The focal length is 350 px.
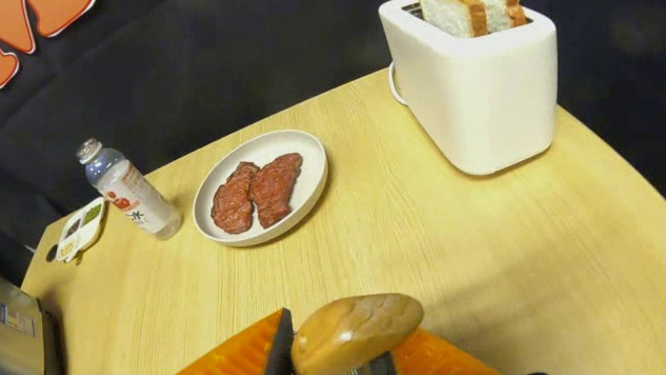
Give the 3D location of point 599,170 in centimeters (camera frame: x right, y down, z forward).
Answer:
(27.6, -1.3, 26.7)

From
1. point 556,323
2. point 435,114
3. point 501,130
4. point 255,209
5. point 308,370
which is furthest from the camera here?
point 255,209

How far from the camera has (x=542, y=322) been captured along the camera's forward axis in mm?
207

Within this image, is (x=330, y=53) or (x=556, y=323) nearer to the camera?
(x=556, y=323)

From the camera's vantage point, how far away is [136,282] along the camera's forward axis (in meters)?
0.420

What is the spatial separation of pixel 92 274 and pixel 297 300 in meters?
0.432

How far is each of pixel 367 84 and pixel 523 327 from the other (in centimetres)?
48.2

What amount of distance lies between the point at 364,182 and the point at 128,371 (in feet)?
1.350

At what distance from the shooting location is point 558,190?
278 millimetres

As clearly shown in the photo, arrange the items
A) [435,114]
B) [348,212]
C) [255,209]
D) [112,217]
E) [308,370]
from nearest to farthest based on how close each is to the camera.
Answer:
[308,370] < [435,114] < [348,212] < [255,209] < [112,217]

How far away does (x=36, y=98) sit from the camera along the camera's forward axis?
1.555 feet

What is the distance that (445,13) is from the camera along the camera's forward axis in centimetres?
24.6

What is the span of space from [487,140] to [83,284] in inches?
26.40

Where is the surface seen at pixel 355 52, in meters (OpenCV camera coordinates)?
(0.041, -0.272, 0.552)

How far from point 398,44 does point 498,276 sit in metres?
0.285

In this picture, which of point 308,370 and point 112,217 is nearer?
point 308,370

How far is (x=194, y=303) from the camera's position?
0.357m

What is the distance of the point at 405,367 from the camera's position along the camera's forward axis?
0.099 metres

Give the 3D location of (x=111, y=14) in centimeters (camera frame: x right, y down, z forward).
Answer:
(-38.1, -32.9, 40.7)

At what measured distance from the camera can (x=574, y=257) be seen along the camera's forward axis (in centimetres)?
22.8

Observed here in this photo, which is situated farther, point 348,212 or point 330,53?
point 330,53

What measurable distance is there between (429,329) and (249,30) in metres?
0.542

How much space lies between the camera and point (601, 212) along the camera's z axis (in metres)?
0.240
